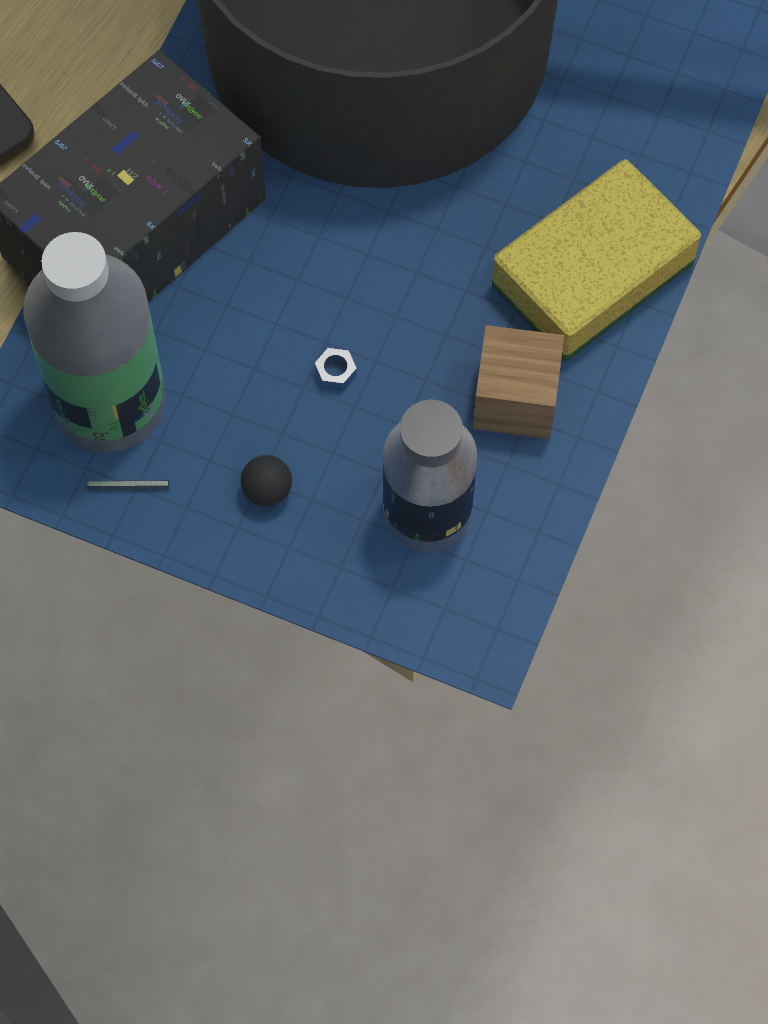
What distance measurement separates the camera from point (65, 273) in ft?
3.63

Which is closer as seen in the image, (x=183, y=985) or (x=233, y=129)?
(x=233, y=129)

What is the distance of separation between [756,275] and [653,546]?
294 mm

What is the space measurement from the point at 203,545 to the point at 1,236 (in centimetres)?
19.9

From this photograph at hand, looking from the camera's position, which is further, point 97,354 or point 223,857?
point 223,857

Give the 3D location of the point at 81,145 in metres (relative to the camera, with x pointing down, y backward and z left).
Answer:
(-0.191, -1.236, 0.158)

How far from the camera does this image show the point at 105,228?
3.993ft

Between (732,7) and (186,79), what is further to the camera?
(732,7)

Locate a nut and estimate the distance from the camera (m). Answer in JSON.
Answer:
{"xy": [335, 380], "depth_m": 1.247}

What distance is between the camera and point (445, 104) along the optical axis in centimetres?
123.2

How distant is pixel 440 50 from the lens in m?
1.33

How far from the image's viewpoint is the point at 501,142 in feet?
4.31

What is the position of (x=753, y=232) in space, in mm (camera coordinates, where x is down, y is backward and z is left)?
(-260, -2206, -344)

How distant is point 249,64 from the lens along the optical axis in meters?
1.23

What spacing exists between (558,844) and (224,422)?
0.86 metres

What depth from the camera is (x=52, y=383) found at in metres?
1.18

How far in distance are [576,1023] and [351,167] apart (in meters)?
0.93

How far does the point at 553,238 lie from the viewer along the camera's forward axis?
49.33 inches
